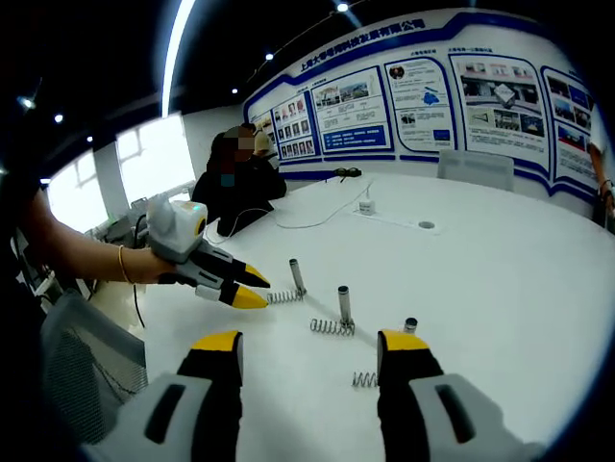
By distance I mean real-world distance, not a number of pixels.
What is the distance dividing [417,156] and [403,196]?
5.511ft

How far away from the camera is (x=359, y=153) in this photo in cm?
245.8

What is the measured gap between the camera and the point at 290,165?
3.69 m

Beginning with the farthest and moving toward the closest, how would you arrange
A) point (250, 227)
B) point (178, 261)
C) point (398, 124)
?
point (398, 124), point (250, 227), point (178, 261)

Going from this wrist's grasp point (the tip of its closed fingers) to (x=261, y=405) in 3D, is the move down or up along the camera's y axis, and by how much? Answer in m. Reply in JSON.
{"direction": "down", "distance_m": 0.102}

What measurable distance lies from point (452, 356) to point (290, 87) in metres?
3.72

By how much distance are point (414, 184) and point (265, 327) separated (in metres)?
0.81

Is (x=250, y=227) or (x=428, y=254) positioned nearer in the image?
(x=428, y=254)

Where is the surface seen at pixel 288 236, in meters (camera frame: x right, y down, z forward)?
(-0.056, -0.004, 0.502)

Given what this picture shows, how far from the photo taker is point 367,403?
0.13 metres

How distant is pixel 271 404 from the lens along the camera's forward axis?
0.472 feet

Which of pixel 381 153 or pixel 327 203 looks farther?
pixel 381 153

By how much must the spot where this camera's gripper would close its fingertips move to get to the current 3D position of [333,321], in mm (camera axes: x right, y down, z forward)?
(24, 43, 111)

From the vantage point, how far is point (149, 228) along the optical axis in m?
0.19

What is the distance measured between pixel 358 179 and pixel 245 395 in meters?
1.02

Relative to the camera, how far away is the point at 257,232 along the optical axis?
0.56m

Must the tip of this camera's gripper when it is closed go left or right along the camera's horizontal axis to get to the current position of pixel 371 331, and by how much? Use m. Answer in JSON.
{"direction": "right", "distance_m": 0.066}

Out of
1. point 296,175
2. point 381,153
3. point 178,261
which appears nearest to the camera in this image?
point 178,261

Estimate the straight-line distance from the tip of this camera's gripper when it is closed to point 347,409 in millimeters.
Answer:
97

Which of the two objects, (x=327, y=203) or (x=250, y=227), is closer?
(x=250, y=227)

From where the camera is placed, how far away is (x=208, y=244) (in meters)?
0.28

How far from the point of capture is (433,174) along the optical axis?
1.82m

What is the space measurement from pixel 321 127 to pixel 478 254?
2965 millimetres

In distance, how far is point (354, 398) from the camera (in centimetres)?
14.0

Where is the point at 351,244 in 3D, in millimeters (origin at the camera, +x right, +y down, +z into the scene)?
(81, 14, 404)

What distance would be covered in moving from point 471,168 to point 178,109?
5.21m

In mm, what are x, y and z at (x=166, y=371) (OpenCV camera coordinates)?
(-192, 176, 172)
